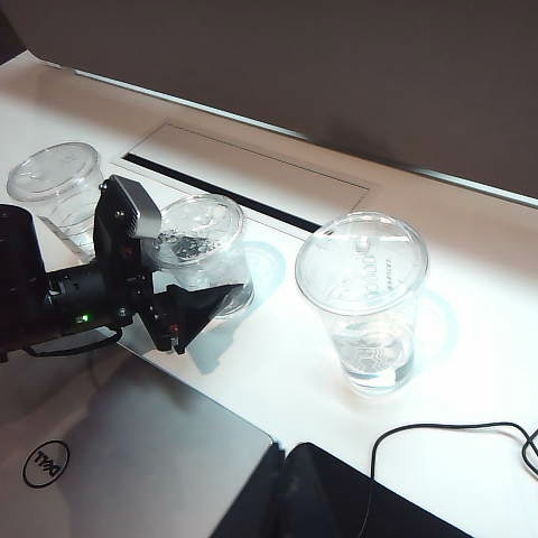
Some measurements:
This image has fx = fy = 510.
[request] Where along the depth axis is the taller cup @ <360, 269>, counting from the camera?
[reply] 35.9 cm
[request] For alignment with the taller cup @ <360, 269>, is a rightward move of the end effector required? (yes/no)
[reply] yes
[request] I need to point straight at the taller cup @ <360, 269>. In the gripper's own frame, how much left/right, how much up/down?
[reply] 2.0 cm right and 10.7 cm down
